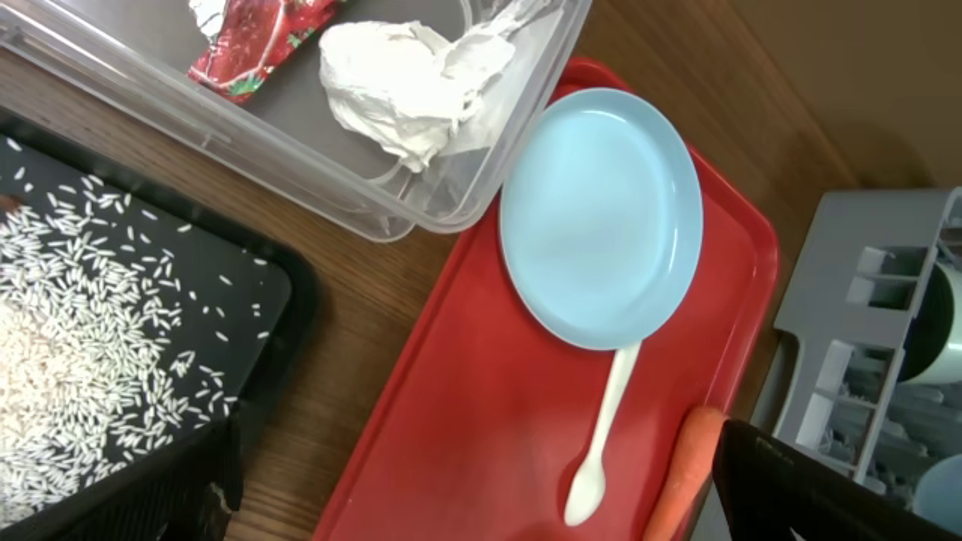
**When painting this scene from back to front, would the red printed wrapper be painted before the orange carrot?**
no

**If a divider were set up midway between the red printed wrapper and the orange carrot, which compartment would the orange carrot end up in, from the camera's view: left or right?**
right

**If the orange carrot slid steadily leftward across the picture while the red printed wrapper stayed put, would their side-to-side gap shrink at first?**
yes

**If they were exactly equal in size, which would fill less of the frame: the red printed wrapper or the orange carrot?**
the orange carrot

